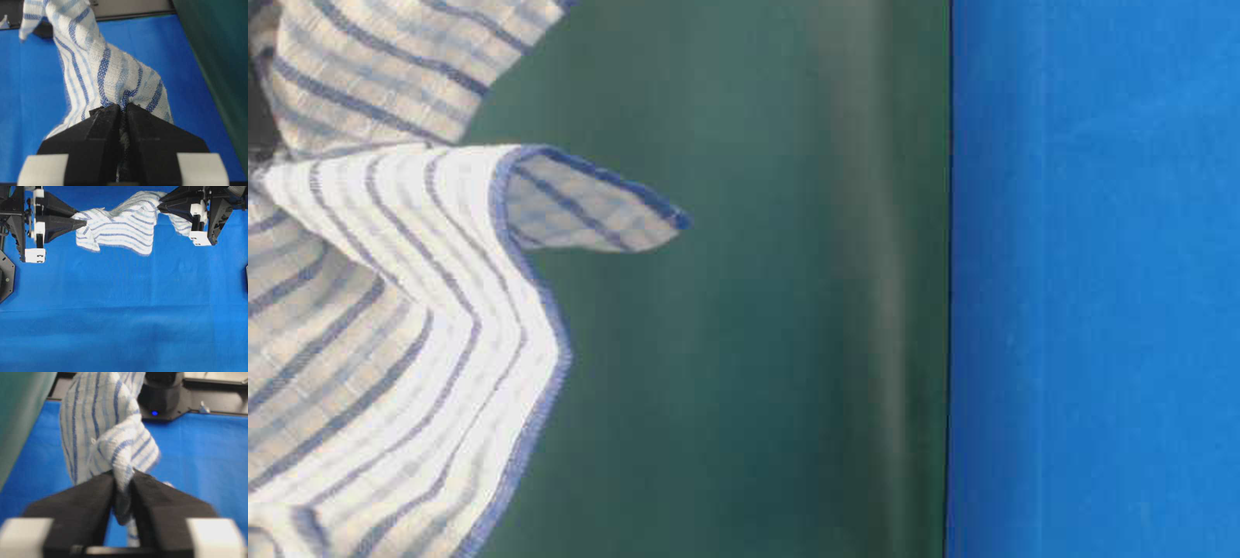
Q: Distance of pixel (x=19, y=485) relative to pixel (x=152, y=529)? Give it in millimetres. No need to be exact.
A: 560
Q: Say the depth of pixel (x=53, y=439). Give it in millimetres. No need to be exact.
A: 689
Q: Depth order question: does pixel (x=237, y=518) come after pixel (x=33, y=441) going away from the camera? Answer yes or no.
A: No
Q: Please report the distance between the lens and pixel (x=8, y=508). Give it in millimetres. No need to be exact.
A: 538
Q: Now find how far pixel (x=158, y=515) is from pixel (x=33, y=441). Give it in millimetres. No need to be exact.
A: 658
